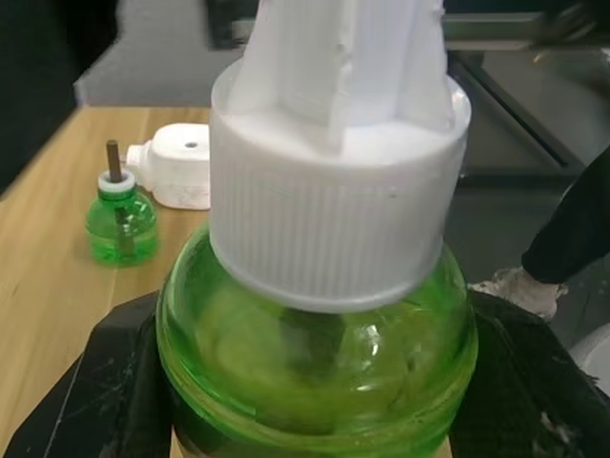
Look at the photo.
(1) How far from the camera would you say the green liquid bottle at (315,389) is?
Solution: About 62 mm
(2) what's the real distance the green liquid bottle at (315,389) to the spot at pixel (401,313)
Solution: About 12 mm
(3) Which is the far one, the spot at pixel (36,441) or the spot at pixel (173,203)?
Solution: The spot at pixel (173,203)
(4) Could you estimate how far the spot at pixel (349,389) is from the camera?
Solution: About 63 mm
